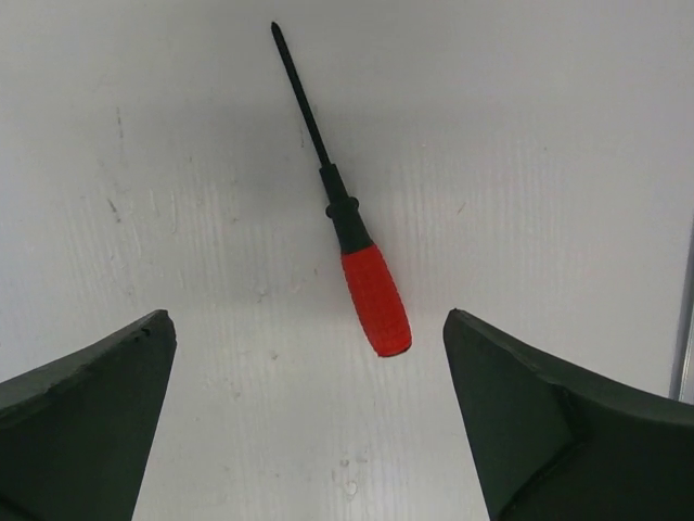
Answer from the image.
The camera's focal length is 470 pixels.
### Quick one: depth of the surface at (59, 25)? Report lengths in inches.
approx. 8.1 inches

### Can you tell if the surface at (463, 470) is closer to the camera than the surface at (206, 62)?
no

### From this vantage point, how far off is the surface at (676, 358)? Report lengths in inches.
approx. 10.7 inches

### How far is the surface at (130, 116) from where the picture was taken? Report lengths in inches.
approx. 8.6 inches

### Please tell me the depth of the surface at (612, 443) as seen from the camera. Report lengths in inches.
approx. 2.7 inches

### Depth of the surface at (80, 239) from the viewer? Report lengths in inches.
approx. 9.0 inches

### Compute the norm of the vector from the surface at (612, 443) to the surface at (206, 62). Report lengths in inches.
approx. 8.4 inches

